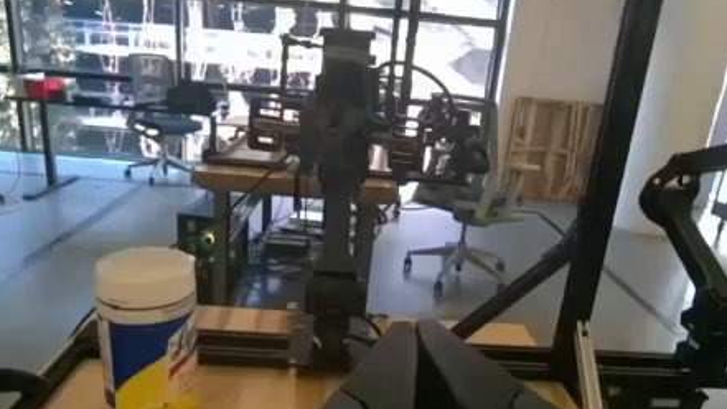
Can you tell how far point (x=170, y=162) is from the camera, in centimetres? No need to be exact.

458 cm

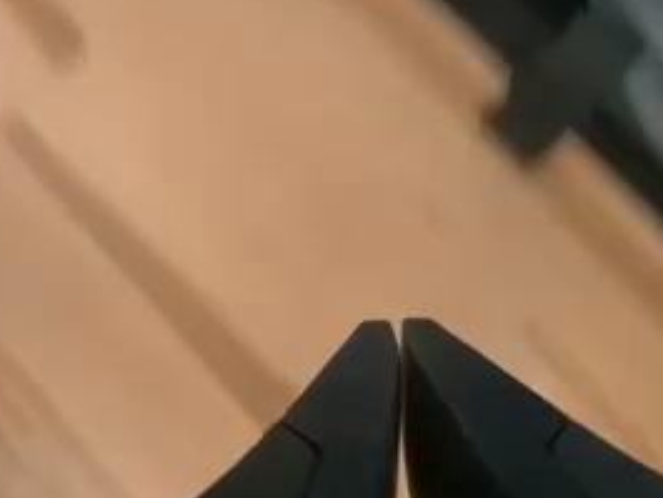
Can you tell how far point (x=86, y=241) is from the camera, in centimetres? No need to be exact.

27 cm

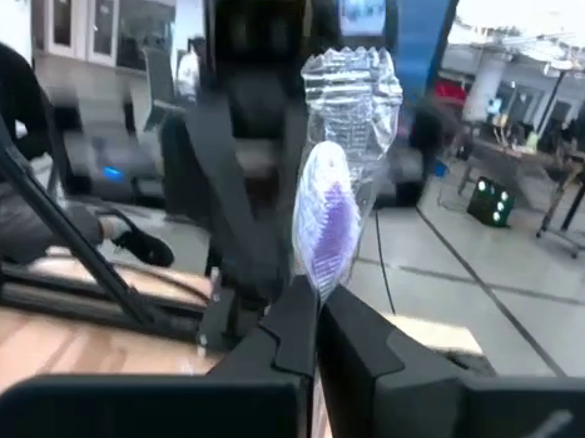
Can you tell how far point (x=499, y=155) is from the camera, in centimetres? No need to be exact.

498 cm

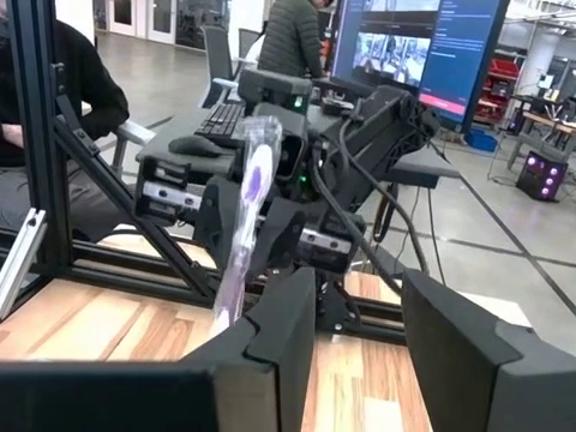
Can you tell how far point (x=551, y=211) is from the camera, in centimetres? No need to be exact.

393 cm

